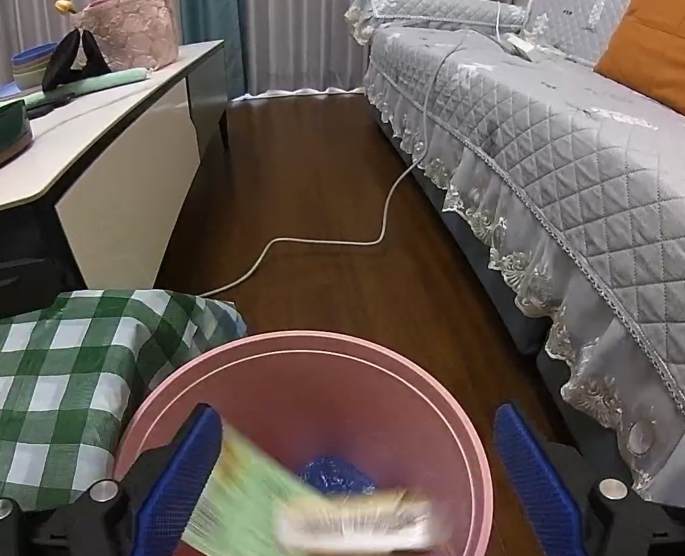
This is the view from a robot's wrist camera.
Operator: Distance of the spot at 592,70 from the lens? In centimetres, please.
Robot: 89 cm.
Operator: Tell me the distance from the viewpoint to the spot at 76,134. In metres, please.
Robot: 0.36 m.
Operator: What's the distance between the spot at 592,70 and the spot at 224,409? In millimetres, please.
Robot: 1228 mm.
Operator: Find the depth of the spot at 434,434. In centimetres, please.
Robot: 28 cm.
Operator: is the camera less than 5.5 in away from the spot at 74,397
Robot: No.
